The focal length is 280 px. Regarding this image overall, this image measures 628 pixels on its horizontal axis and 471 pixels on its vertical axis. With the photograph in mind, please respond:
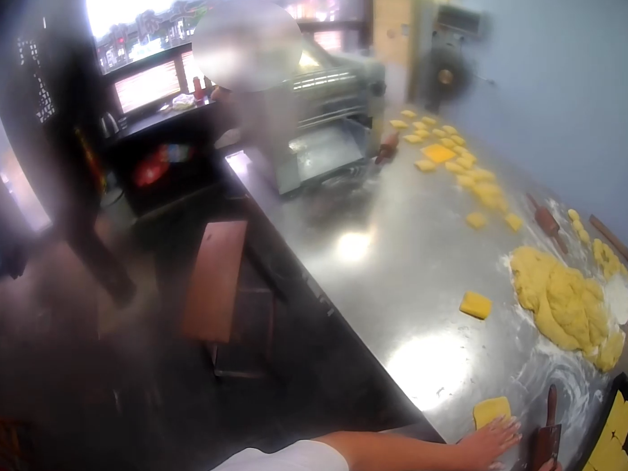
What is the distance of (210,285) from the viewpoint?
911 mm

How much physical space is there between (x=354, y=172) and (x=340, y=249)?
375 mm

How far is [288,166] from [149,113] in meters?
1.989

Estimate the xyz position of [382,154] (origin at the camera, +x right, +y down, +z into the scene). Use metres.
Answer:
(0.286, -0.333, 1.089)

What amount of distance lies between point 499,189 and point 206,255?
121.4 cm

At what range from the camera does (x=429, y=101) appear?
190.1 cm

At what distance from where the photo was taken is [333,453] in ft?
0.891

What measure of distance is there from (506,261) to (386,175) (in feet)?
1.781

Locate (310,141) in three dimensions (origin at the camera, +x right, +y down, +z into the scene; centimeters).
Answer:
(-1.4, -35.1, 99.0)

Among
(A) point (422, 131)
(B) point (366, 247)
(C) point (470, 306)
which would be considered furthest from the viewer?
(A) point (422, 131)

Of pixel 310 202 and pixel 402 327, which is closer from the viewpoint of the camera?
pixel 402 327

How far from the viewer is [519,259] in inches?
27.58

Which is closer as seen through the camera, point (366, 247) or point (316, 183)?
point (366, 247)

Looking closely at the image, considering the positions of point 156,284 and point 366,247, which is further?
point 156,284

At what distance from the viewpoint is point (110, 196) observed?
6.695 feet

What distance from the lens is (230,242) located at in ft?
3.448

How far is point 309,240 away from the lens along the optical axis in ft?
2.673

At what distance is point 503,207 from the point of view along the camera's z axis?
0.863m

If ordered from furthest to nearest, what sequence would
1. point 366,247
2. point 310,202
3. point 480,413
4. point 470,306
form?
1. point 310,202
2. point 366,247
3. point 470,306
4. point 480,413

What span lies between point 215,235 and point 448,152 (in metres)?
1.086

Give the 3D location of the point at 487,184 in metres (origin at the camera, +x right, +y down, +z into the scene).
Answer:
(0.711, -0.209, 0.964)

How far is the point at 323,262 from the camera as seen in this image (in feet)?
2.506

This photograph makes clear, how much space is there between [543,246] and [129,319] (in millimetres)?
2392
